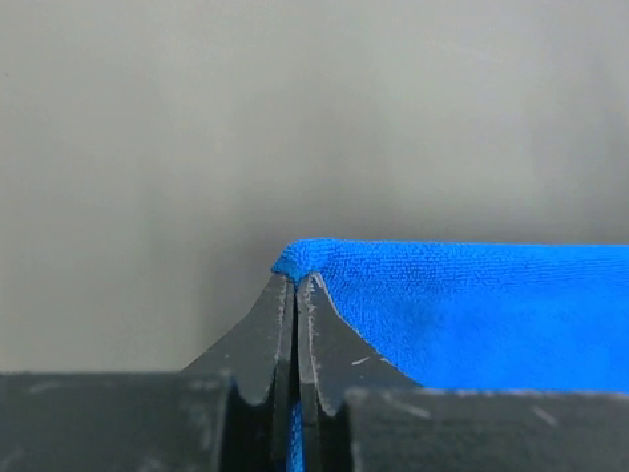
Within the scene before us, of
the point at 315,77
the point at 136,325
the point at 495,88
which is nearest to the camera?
the point at 136,325

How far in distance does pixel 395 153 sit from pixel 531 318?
0.313 ft

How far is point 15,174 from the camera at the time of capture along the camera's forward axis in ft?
0.59

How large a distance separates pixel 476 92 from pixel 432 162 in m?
0.06

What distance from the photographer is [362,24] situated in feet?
0.86

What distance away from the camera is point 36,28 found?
0.641 feet

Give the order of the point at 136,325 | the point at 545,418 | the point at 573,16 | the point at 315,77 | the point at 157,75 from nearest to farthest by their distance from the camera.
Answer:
the point at 545,418 → the point at 136,325 → the point at 157,75 → the point at 315,77 → the point at 573,16

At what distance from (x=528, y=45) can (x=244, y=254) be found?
0.22 meters

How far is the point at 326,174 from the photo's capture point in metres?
0.23

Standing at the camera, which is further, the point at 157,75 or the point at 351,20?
the point at 351,20

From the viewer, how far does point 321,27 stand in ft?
0.83

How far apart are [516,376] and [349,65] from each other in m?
0.16

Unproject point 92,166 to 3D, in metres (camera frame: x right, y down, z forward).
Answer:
(-0.085, -0.026, 0.193)

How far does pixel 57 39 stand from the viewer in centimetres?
19.8

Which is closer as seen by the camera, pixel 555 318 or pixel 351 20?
pixel 555 318

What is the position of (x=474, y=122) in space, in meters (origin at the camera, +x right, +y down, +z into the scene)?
(0.085, -0.060, 0.278)

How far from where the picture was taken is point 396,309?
179 millimetres

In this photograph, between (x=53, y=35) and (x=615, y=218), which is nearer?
(x=53, y=35)

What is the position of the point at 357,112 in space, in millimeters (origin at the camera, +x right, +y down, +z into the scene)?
(20, -59, 249)

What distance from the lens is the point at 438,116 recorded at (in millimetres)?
269

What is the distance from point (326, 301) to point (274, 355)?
3.4 cm

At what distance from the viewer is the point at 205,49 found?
0.22m

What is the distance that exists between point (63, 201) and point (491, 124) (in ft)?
0.71
